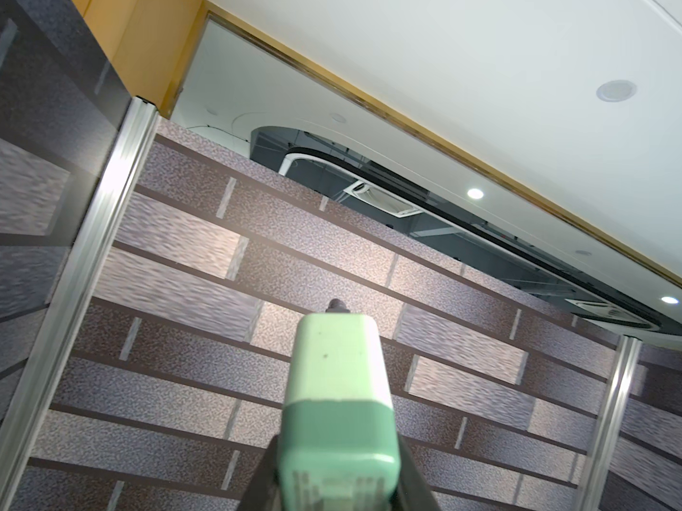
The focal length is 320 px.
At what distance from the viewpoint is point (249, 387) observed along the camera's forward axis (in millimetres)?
595

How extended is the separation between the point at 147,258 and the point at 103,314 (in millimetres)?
108

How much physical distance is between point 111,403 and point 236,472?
0.248 metres

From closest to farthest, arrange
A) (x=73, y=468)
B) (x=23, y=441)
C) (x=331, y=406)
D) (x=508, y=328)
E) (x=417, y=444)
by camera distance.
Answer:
(x=331, y=406)
(x=23, y=441)
(x=73, y=468)
(x=417, y=444)
(x=508, y=328)

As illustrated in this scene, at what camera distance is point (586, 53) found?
142.6 cm

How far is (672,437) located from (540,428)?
10.21 inches

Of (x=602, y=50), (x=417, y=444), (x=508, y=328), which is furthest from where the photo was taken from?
(x=602, y=50)

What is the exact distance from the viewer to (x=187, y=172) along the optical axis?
0.555m

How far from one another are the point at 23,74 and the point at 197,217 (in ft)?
0.989

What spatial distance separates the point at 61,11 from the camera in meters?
0.289

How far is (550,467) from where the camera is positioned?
0.823 metres

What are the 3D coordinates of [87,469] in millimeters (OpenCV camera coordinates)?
(-419, 330, 512)

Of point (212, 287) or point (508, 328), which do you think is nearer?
point (212, 287)

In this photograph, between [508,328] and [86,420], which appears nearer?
[86,420]

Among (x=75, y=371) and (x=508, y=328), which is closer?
(x=75, y=371)

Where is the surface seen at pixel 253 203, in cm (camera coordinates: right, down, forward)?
(-16.1, -9.0, 59.4)

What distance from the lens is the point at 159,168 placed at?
0.542 meters

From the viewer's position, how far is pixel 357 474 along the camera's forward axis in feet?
0.215

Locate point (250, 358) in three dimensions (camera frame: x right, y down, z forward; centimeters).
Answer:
(-16.9, 18.2, 59.6)

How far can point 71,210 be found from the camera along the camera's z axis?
1.426 feet

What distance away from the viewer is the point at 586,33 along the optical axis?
1.355 metres

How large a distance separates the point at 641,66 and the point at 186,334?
193.7 centimetres

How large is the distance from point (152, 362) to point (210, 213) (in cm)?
26.0
